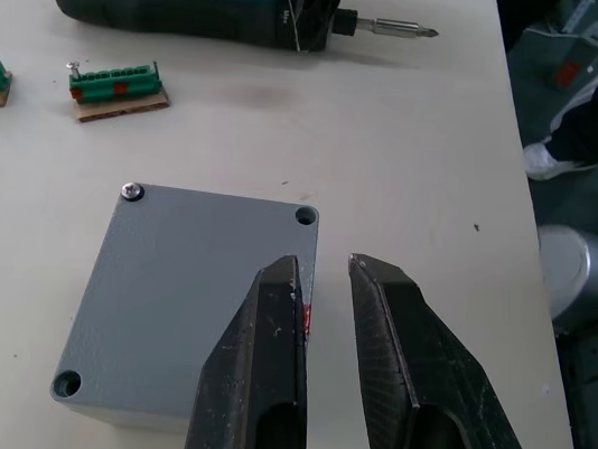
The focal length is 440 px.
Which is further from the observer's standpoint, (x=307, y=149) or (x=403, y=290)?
(x=307, y=149)

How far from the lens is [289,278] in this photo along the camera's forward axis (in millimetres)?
82

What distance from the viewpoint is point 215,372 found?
0.217 ft

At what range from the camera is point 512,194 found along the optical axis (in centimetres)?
24.9

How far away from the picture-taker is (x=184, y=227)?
150 millimetres

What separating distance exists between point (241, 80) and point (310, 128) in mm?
58

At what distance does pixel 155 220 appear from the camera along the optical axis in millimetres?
149

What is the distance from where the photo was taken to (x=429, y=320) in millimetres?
72

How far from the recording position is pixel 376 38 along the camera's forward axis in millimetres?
307

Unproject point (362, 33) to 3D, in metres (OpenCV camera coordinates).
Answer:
(0.044, -0.133, 0.308)

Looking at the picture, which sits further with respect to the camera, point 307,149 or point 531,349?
point 307,149

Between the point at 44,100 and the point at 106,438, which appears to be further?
the point at 44,100

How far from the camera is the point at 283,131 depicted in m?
0.256

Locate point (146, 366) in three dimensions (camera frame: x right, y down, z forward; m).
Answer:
(-0.044, 0.041, 0.124)

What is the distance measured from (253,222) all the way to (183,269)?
29 millimetres

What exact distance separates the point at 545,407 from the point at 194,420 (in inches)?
7.07

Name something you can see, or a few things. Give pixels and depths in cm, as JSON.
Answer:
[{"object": "screw", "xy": [129, 193], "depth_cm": 14.8}, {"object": "lid", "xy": [188, 291], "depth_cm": 13.9}]
